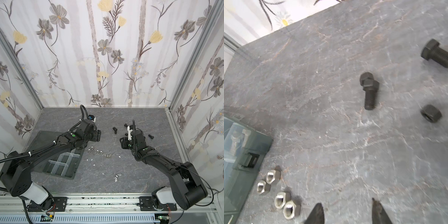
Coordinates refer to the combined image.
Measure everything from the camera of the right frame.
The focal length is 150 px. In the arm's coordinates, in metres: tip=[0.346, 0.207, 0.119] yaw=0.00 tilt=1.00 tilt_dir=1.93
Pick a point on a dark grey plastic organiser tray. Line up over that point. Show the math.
Dark grey plastic organiser tray: pixel (235, 200)
Going straight down, the gripper lands at: (389, 206)
Error right in the picture ~ -0.279 m
Error up in the picture ~ 0.008 m
Picture right, in the arm's axes = (cos(yaw), sin(yaw)) = (cos(0.00), sin(0.00)) = (1.000, 0.000)
Picture up, in the arm's axes = (-sin(yaw), cos(yaw)) = (0.000, 1.000)
Move = error right * picture right + error up * picture up = -0.279 * (1.000, 0.000) + 0.008 * (0.000, 1.000) = (-0.279, 0.008) m
New position = tip + move = (0.346, 0.207) + (-0.279, 0.008) = (0.067, 0.215) m
Length of the move = sqrt((-0.279)**2 + 0.008**2) = 0.279 m
Already lined up (within 0.02 m)? 0.279 >= 0.02, so no
